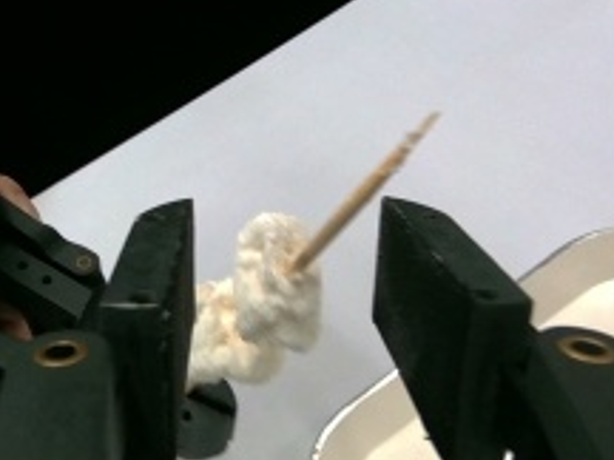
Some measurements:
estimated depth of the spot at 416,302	0.090 m
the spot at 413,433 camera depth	0.218 m
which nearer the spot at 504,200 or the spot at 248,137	The spot at 504,200
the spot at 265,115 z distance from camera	0.431 m
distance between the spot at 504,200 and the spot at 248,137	0.190 m
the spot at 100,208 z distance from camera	0.423 m
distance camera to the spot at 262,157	0.391 m
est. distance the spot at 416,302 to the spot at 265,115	0.356 m
